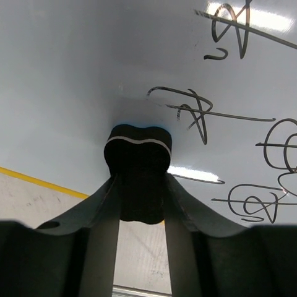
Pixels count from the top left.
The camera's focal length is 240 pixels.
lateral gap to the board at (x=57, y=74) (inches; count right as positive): -1.9
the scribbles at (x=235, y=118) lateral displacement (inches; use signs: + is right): 2.2
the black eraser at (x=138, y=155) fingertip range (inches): 0.6
